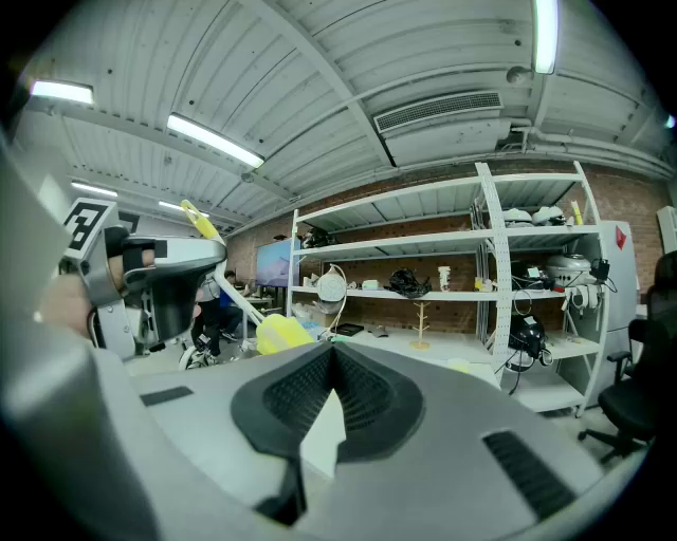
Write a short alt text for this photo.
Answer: Fisheye view from a gripper in a brick-walled workspace with white storage shelves.
What depth does the camera see the surface at (263,169) at? Measure in feet.
Answer: Roughly 7.8 feet from the viewpoint.
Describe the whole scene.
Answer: A wide-angle view shows an indoor workspace with a pale metal ceiling, strip lights and brick walls. White metal shelves hold assorted equipment, and people and a large screen are visible in the background. In the foreground are gripper jaws, with a hand-held device and a yellow-ended object to the left.
Find which of the point at (278,332) and the surface at (435,344) lies farther from the camera.
Answer: The surface at (435,344).
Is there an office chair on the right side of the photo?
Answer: Yes, a black office chair is on the right.
